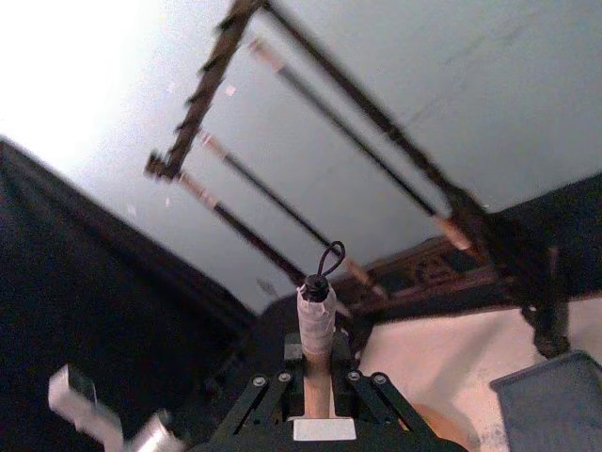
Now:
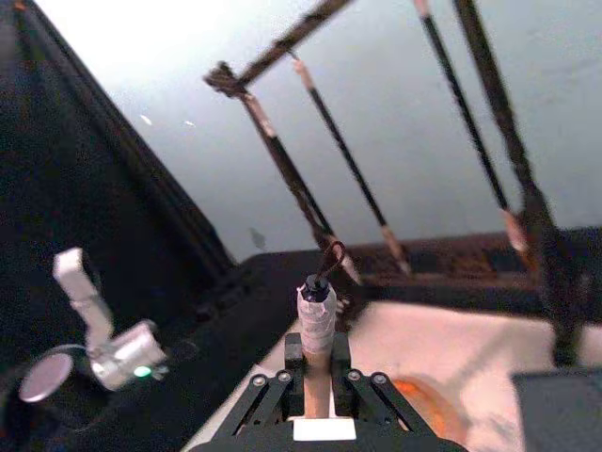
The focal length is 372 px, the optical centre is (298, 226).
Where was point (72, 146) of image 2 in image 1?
[73, 256]
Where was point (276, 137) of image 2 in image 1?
[218, 203]
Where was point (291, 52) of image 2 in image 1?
[200, 129]
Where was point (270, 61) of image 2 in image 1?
[185, 143]
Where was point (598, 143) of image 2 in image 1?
[524, 110]
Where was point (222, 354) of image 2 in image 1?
hidden
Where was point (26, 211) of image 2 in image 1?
[46, 330]
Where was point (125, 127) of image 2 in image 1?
[116, 222]
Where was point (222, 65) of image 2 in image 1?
[151, 155]
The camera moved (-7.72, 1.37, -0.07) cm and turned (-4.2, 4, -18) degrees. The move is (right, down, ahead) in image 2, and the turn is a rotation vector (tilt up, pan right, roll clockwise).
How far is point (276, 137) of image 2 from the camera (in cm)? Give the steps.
Same point in image 1: (218, 203)
Lens distortion: small
Corrected for the turn = (218, 203) rotated by (4.2, -4, 18) degrees = (206, 147)
Shift in x = 206 - 276 = -70 px
Pixels from centre = 206 - 298 = -92 px
Depth = (focal length · move right - pixels from centre · move ahead) / shift = (372 · (-7.72) - (-92) · (-0.07)) / (-70) = (-2871.84 - 6.44) / (-70) = -2878.28 / (-70) = 41.1 cm
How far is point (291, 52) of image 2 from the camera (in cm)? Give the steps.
Same point in image 1: (200, 129)
Lens distortion: small
Corrected for the turn = (200, 129) rotated by (4.2, -4, 18) degrees = (210, 66)
Shift in x = 210 - 291 = -81 px
Pixels from centre = 210 - 298 = -88 px
Depth = (focal length · move right - pixels from centre · move ahead) / shift = (372 · (-7.72) - (-88) · (-0.07)) / (-81) = (-2871.84 - 6.16) / (-81) = -2878 / (-81) = 35.5 cm
